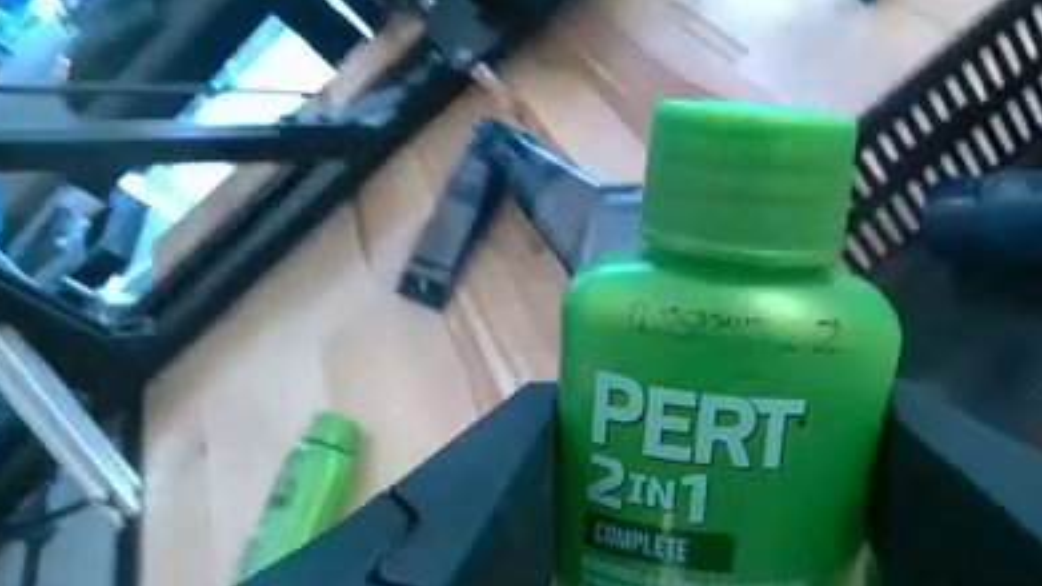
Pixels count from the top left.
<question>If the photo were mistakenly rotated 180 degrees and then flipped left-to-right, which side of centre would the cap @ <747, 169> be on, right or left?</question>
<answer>right</answer>
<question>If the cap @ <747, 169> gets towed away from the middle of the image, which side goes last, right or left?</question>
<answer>left</answer>
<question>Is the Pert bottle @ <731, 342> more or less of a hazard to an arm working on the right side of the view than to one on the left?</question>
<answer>more</answer>
